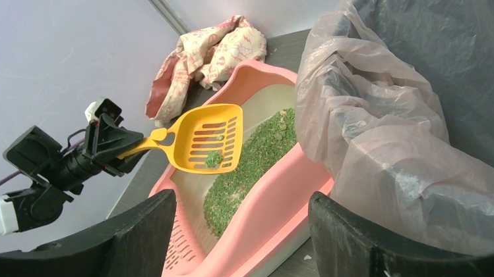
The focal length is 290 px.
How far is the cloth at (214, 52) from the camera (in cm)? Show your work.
Physical span ≈ 34.7 cm
Opposite edges: (149, 95), (254, 27)
Apparent span = sqrt((254 - 149)^2 + (95 - 27)^2) = 125 px
Depth = focal length * physical span / apparent span = 290 * 34.7 / 125 = 80.5 cm
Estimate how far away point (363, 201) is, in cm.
13.3
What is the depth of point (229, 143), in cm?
39.6
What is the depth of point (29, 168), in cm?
45.4
